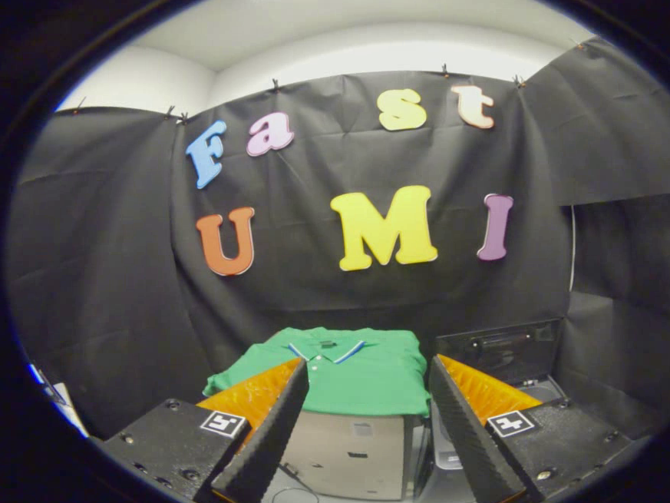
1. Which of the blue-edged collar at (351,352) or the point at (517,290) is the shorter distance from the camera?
the blue-edged collar at (351,352)
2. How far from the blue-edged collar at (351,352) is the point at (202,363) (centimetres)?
97.3 centimetres
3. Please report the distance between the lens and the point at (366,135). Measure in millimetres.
791 millimetres
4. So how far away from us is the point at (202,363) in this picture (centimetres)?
98.7 centimetres
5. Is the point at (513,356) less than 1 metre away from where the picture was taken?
yes
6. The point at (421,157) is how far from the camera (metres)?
0.780 metres
